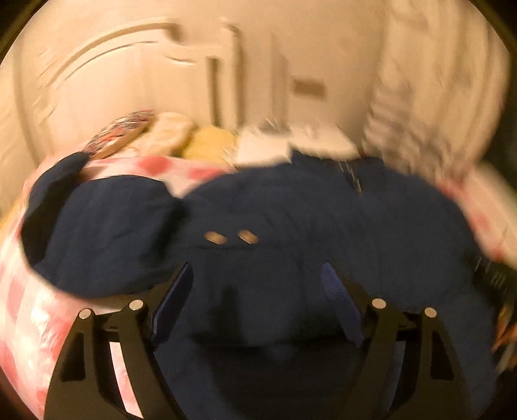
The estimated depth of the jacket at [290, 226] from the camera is 23.7 cm.
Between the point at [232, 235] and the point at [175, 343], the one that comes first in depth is the point at [175, 343].
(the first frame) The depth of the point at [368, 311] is 6.6 cm.
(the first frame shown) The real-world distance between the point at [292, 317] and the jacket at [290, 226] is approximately 11.1 cm.
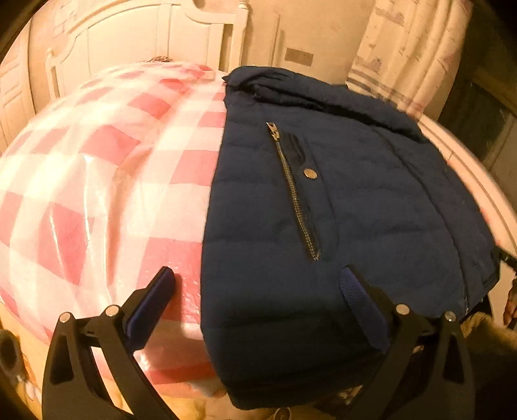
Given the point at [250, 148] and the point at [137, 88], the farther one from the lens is the point at [137, 88].
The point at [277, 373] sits 7.8 cm from the camera.
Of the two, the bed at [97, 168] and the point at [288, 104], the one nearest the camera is the bed at [97, 168].
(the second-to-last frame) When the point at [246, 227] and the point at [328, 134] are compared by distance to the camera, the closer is the point at [246, 227].
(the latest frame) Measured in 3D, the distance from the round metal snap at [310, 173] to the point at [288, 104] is 18.3 cm.
